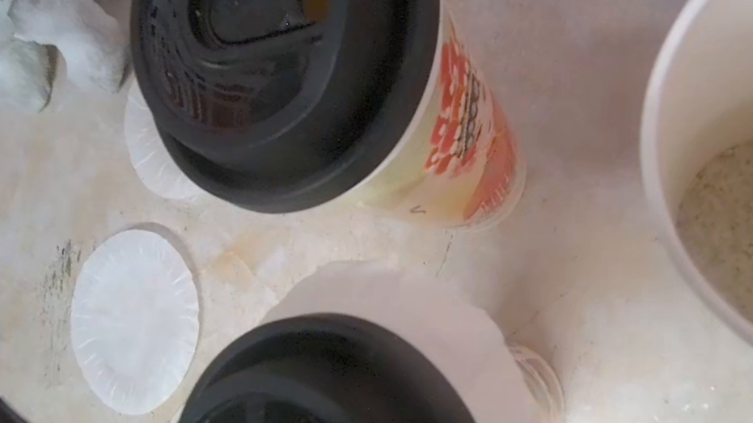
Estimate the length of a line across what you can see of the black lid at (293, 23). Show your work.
Actual size ≈ 8.3 cm
Edge pixels: (131, 23), (438, 23)
Size in the image = 438 - 131 = 307 px
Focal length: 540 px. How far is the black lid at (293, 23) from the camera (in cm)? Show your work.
Depth = focal length × actual size / size in the image = 540 × 8.3 / 307 = 14.6 cm
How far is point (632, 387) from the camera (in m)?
0.265
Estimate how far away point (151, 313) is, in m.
0.380
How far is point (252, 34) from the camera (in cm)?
13.5
